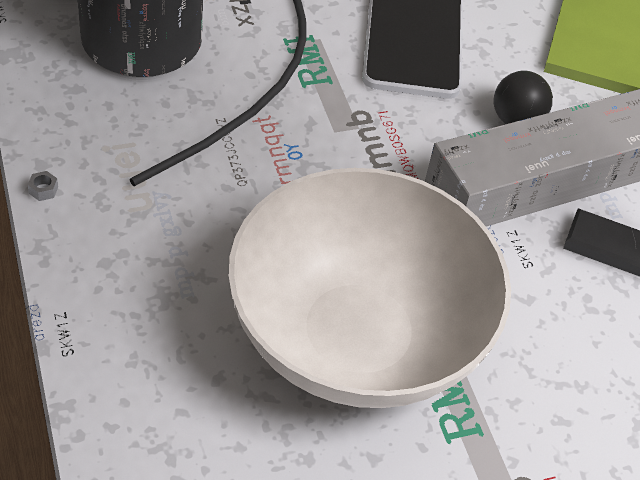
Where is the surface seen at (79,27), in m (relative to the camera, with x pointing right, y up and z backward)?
(-0.170, 0.150, -0.831)

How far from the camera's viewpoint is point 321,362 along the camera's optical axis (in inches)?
26.33

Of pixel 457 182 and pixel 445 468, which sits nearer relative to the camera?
pixel 445 468

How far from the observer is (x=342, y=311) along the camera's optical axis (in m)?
0.69

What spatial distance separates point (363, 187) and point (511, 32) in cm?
24.1

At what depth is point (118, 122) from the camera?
777 mm

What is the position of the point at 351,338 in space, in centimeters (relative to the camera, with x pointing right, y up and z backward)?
(1.8, -5.7, -68.2)

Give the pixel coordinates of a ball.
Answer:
[522,97]

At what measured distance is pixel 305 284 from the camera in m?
0.70

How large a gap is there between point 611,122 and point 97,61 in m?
0.35

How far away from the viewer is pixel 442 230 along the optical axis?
2.290ft

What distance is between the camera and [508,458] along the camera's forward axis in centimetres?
64.7

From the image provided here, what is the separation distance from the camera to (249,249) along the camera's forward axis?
669mm

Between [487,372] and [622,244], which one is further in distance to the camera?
[622,244]

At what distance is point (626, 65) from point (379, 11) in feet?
0.60

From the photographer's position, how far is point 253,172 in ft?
2.50

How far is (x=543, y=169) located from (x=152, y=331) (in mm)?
262

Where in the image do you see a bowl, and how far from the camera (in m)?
(368, 286), 0.707 m

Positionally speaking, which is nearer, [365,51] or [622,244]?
[622,244]
